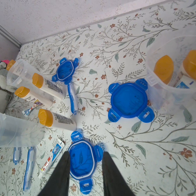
Prompt: gripper has to go right for the blue lid at (82, 161)?
A) No B) Yes
Response: A) No

Prompt: How far does the hand have to reach forward to get level with the blue lid at (82, 161)?
A) 0.063 m B) 0.017 m C) 0.120 m D) 0.033 m
Response: C) 0.120 m

